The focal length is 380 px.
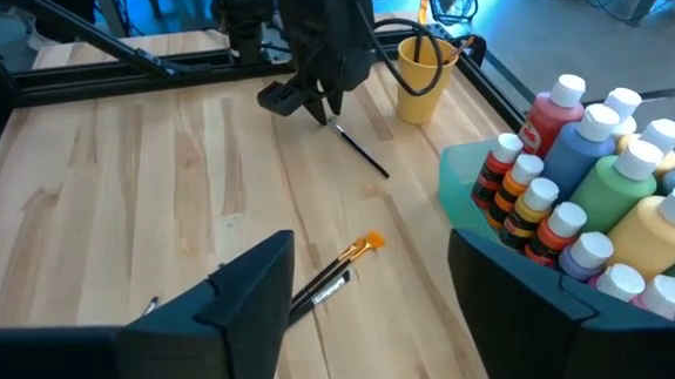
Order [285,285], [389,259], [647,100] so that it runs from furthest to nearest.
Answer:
1. [647,100]
2. [389,259]
3. [285,285]

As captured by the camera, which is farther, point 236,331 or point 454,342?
point 454,342

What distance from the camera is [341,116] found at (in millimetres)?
586

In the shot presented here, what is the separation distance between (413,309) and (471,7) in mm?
2632

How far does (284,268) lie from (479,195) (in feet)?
1.338

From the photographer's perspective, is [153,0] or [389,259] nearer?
[389,259]

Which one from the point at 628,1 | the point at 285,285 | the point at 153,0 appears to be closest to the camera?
the point at 285,285

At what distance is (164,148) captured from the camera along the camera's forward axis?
530mm

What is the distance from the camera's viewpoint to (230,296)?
0.221 ft

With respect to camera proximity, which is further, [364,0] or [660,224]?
[364,0]

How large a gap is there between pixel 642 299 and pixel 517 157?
170 mm

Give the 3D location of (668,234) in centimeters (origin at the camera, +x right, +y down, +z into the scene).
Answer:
(25.8, 3.5, 29.0)

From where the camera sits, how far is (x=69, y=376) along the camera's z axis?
3.5 centimetres

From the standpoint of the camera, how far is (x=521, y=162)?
1.279 ft

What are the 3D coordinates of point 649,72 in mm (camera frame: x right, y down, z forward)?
(1898, -712, 2251)

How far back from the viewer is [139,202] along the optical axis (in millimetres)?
467

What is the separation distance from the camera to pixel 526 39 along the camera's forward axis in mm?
2488

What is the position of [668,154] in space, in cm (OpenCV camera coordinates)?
(30.2, -3.2, 33.9)

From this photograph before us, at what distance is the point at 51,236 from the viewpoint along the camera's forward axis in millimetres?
433

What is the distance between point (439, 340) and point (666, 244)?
20.4cm

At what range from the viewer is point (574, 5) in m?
2.864

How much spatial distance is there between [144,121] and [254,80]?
0.184m

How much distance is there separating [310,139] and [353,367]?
0.315 m
